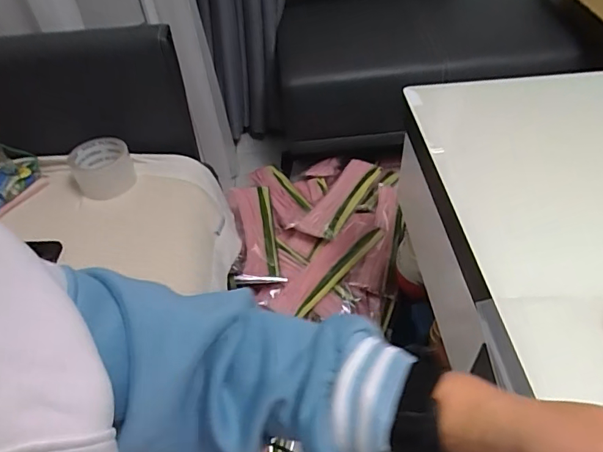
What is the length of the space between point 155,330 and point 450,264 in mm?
871

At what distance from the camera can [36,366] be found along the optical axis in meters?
0.216

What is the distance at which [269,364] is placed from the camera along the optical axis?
30.8cm

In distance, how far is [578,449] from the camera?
0.758 ft

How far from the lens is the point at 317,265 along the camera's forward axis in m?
1.006

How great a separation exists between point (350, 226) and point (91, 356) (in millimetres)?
842

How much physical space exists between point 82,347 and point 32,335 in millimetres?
26

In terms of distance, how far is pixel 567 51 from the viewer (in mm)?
1211

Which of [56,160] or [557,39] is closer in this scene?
[56,160]

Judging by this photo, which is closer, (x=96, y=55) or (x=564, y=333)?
(x=564, y=333)

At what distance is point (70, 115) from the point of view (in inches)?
41.83

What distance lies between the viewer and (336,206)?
1037 millimetres

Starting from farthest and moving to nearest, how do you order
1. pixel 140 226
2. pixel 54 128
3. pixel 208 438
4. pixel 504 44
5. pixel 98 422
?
pixel 504 44 > pixel 54 128 > pixel 140 226 > pixel 208 438 > pixel 98 422

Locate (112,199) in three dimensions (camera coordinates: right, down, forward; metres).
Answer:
(-0.327, -0.046, 0.814)

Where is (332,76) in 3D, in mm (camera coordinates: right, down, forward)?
(76, -373, 1169)

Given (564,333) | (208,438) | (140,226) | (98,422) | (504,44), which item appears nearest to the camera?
(98,422)

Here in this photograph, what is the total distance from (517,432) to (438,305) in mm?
847

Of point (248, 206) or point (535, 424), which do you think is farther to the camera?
point (248, 206)

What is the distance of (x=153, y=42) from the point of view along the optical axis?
0.785 meters

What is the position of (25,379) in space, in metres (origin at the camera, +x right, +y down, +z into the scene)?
(-0.125, 0.070, 0.213)

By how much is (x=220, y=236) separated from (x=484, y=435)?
0.629 metres

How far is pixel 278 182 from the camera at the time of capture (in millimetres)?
1204

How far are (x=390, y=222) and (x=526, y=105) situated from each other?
392mm
